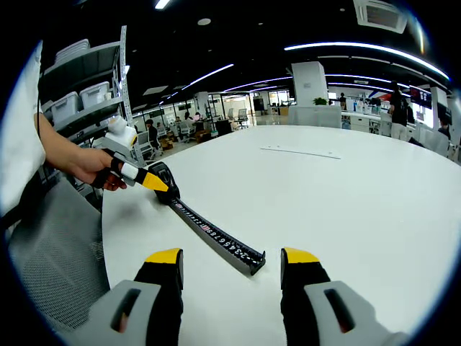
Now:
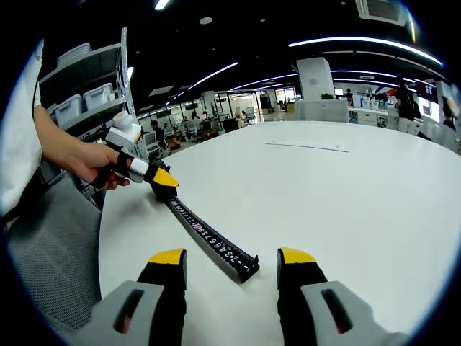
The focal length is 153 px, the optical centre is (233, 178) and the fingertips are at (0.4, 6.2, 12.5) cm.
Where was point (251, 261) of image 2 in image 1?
[259, 256]
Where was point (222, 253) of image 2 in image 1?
[232, 251]
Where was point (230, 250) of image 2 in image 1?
[239, 248]
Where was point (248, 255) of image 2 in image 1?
[256, 251]
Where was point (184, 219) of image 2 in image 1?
[191, 221]
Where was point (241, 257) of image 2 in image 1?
[250, 254]
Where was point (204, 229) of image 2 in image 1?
[213, 230]
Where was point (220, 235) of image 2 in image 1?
[228, 235]
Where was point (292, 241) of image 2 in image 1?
[293, 240]
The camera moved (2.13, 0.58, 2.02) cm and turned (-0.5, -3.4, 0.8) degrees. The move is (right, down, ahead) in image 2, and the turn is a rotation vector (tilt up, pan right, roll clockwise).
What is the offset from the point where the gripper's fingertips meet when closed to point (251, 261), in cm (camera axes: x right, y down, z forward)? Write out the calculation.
Same point in image 1: (259, 256)
Lens distortion: too large to triangulate
Estimated depth ≈ 12.5 cm
Right of the camera ≈ 1.6 cm
Down from the camera ≈ 7.6 cm
Offset = (right, down, depth) − fingertips = (1.6, 7.6, 12.5) − (0.4, 6.2, 12.5) = (1.2, 1.4, 0.0) cm
Between the fingers? maybe
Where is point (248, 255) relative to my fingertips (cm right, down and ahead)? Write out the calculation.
Same point in image 1: (256, 251)
Lens distortion: too large to triangulate
Estimated depth ≈ 13.2 cm
Right of the camera ≈ 1.4 cm
Down from the camera ≈ 7.3 cm
Offset = (right, down, depth) − fingertips = (1.4, 7.3, 13.2) − (0.4, 6.2, 12.5) = (1.0, 1.1, 0.7) cm
Between the fingers? maybe
